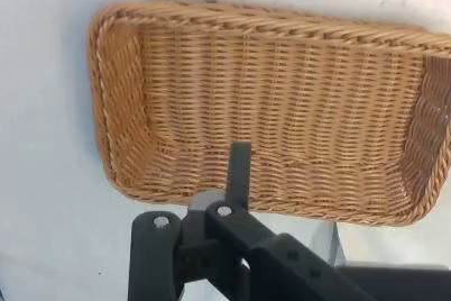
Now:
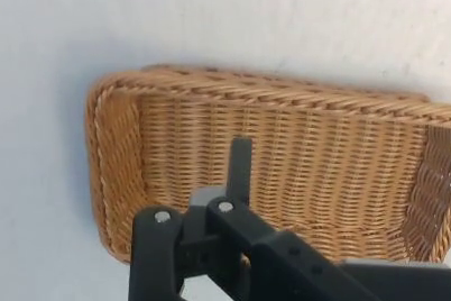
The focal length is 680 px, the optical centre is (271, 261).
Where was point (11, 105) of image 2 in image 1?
[16, 39]
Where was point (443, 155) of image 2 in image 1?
[440, 87]
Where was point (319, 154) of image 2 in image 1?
[318, 88]
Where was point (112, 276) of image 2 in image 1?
[118, 211]
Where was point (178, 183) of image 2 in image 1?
[180, 118]
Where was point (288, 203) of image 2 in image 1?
[288, 138]
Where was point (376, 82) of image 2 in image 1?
[374, 13]
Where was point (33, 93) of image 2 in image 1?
[36, 27]
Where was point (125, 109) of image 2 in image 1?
[126, 41]
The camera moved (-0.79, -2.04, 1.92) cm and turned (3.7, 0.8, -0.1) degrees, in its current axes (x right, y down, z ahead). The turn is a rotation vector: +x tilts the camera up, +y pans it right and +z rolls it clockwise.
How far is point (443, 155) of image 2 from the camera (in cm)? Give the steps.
In image 1: (440, 87)
Lens distortion: small
Without the rotation = (440, 87) rotated by (-3.7, -0.8, 0.1) degrees = (428, 134)
Shift in y = 134 - 155 = -21 px
Pixels from centre = 134 - 261 = -127 px
Depth = (focal length * move down - pixels from centre * move ahead) / shift = (680 * (-2.04) - (-127) * 1.92) / (-21) = (-1387.2 - (-243.84)) / (-21) = -1143.36 / (-21) = 54.4 cm
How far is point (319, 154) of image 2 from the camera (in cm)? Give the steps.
In image 1: (318, 88)
Lens distortion: small
Without the rotation = (318, 88) rotated by (-3.7, -0.8, 0.1) degrees = (308, 134)
Shift in y = 134 - 154 = -20 px
Pixels from centre = 134 - 261 = -127 px
Depth = (focal length * move down - pixels from centre * move ahead) / shift = (680 * (-2.04) - (-127) * 1.92) / (-20) = (-1387.2 - (-243.84)) / (-20) = -1143.36 / (-20) = 57.2 cm
